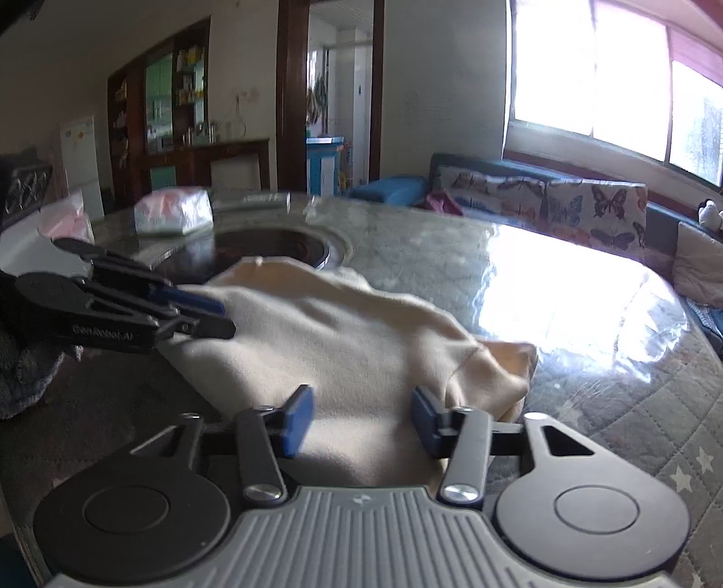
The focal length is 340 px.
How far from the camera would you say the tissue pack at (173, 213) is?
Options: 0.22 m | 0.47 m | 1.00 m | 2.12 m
0.47 m
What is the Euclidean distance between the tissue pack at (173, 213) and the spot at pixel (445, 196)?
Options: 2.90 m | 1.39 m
1.39 m
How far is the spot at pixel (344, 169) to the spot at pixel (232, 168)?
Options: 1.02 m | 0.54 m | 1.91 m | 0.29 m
1.91 m
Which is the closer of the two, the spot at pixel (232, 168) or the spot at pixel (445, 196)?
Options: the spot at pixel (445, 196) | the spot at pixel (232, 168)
the spot at pixel (445, 196)
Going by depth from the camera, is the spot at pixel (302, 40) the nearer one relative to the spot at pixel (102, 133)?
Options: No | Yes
Yes
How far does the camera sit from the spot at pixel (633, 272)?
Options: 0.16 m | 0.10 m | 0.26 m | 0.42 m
0.42 m
